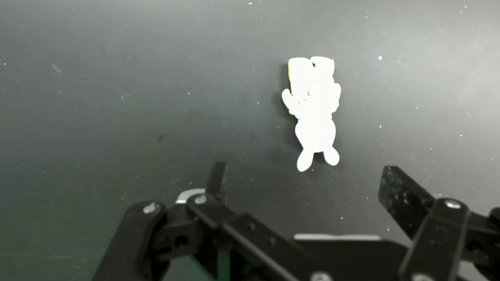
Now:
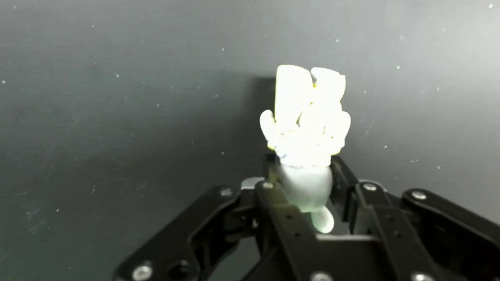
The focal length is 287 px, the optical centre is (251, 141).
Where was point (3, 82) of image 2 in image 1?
[188, 93]
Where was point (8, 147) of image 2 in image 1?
[176, 134]
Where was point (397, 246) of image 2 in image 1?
on the gripper
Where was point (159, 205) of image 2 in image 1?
[258, 197]
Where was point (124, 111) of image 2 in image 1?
[255, 126]
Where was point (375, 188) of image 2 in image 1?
on the gripper
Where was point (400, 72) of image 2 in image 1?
[462, 139]
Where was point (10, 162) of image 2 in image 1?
[174, 144]
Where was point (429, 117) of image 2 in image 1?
[481, 179]
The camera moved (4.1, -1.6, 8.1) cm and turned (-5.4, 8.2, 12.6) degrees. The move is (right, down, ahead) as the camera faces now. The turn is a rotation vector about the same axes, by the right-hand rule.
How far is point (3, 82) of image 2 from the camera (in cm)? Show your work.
Same point in image 1: (188, 93)
Lens distortion: small
Corrected for the turn = (188, 93) rotated by (5.4, -8.2, -12.6) degrees = (129, 83)
Shift in x = 129 - 3 = 126 px
Pixels from centre = 129 - 251 = -122 px
Depth = (focal length × move right - pixels from centre × move ahead) / shift = (287 × 4.1 - (-122) × 8.1) / 126 = (1176.7 - (-988.2)) / 126 = 2164.9 / 126 = 17.2 cm
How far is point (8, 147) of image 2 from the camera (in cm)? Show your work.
Same point in image 1: (176, 134)
Lens distortion: small
Corrected for the turn = (176, 134) rotated by (5.4, -8.2, -12.6) degrees = (127, 128)
Shift in x = 127 - 8 = 119 px
Pixels from centre = 127 - 251 = -124 px
Depth = (focal length × move right - pixels from centre × move ahead) / shift = (287 × 4.1 - (-124) × 8.1) / 119 = (1176.7 - (-1004.4)) / 119 = 2181.1 / 119 = 18.3 cm
